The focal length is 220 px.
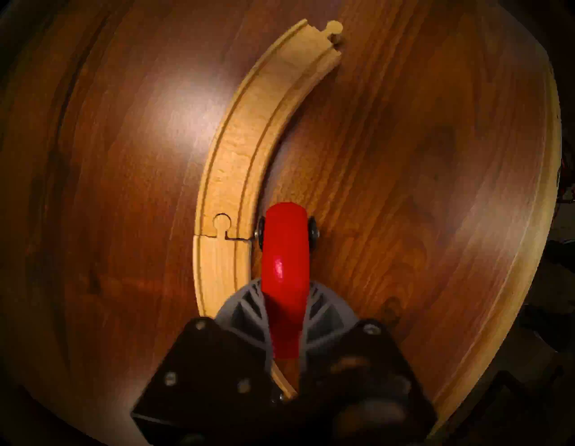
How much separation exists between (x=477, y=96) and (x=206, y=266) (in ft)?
0.822

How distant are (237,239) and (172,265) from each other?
60 millimetres

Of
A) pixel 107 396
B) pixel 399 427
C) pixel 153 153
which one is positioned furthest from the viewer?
pixel 107 396

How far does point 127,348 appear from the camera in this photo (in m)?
0.174

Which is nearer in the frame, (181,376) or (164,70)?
(181,376)

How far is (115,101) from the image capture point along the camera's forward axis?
0.493ft

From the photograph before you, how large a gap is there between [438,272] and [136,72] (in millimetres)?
289

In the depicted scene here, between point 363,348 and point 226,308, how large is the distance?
5.6 cm

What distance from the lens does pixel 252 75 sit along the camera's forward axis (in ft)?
0.444

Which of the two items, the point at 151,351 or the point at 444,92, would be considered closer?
the point at 444,92

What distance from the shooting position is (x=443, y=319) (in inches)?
6.40

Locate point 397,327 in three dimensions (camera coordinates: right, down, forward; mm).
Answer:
(89, 82, 164)

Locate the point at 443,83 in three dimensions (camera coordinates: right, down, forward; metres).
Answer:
(0.121, -0.108, 0.143)

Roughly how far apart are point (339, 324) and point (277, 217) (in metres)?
0.057

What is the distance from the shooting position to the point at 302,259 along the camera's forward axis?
0.102m

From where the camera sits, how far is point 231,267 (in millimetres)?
150

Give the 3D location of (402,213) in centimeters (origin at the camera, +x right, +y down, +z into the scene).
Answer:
(8.5, -0.8, 15.5)

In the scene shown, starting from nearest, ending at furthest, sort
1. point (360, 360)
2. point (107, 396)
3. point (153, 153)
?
point (360, 360)
point (153, 153)
point (107, 396)

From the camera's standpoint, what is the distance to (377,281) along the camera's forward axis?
160 mm

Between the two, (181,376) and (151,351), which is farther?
(151,351)

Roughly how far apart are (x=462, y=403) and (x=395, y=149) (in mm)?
277

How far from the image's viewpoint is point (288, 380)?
172 millimetres

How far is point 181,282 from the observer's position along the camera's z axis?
16.5 cm
